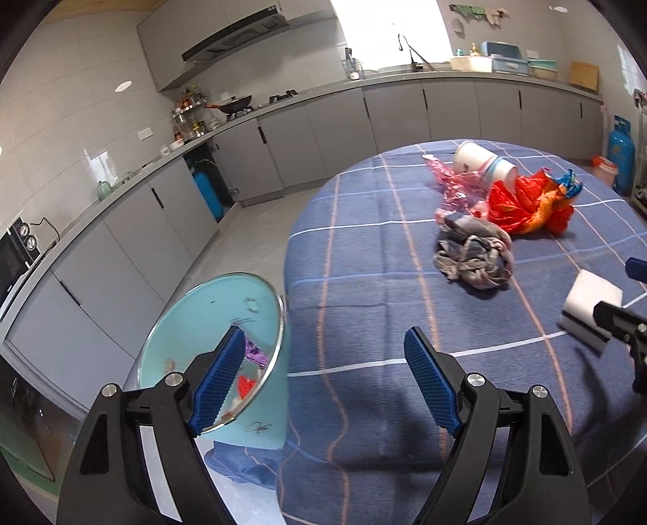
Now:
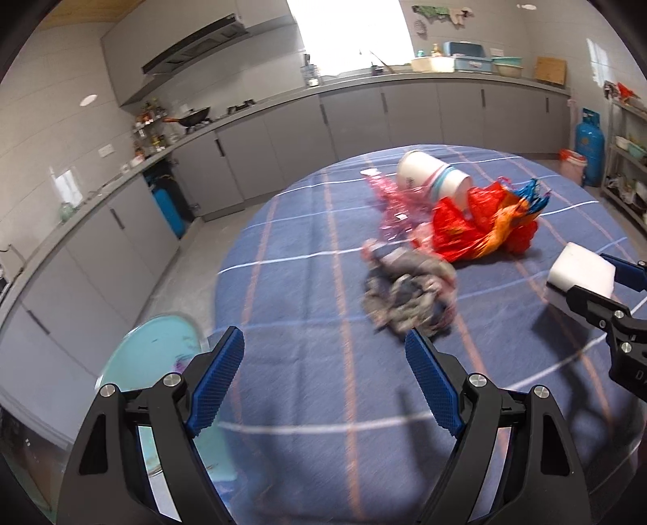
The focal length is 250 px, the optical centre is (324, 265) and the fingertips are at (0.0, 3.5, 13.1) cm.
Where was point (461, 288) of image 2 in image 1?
[513, 255]
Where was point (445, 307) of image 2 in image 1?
[506, 262]
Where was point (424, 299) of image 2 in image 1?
[491, 253]
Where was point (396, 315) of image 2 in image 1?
[467, 268]
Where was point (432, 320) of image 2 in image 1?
[497, 272]
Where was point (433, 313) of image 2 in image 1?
[497, 266]
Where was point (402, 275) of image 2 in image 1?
[470, 235]
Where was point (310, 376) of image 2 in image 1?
[395, 318]
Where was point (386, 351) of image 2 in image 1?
[460, 298]
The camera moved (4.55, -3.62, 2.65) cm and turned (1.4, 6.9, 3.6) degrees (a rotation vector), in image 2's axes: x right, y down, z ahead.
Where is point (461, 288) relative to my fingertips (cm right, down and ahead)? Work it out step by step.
In image 1: (513, 255)
Lens distortion: too large to triangulate
Depth by eye ~ 19.7 cm
Right of the camera ~ 12.2 cm
Down from the camera ~ 2.0 cm
Offset = (right, down, depth) - fingertips = (12.2, 2.0, 19.7) - (0.0, 3.5, 13.1) = (12.2, -1.5, 6.6) cm
If I closed now, would that point be between the fingertips? no
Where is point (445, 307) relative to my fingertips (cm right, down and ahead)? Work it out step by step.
In image 1: (506, 262)
Lens distortion: too large to triangulate
Depth by eye ~ 16.0 cm
Right of the camera ~ 8.5 cm
Down from the camera ~ 3.0 cm
Offset = (right, down, depth) - fingertips = (8.5, 3.0, 16.0) - (0.0, 3.5, 13.1) = (8.5, -0.5, 2.9) cm
If I closed now, would that point be between the fingertips? no
